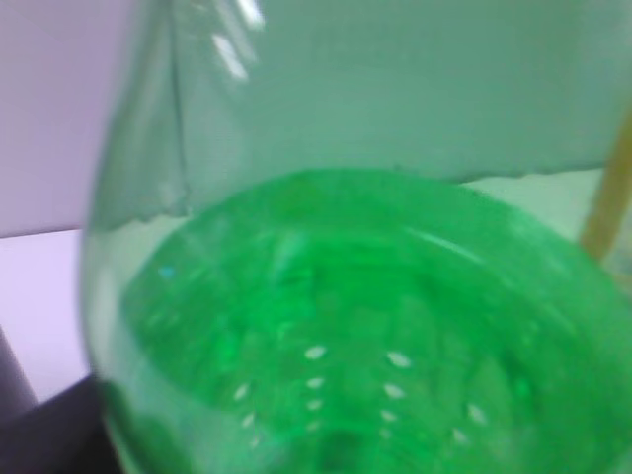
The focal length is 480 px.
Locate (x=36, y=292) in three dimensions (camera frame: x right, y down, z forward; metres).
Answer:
(-0.120, 0.029, 0.207)

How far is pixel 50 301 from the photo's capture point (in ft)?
0.67

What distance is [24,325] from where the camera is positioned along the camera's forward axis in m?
0.19

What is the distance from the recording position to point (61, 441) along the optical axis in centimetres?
6.8

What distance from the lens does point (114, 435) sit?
7.9 cm

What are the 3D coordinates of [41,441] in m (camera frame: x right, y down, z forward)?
(-0.038, 0.030, 0.068)

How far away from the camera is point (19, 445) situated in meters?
0.07

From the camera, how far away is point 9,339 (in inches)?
7.31

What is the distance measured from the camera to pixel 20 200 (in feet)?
0.83

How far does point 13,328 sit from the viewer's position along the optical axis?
19.0 cm

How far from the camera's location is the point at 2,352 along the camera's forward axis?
169 mm

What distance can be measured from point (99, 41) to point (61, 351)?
5.68 inches

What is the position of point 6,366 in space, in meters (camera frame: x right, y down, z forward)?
(-0.106, 0.049, 0.165)
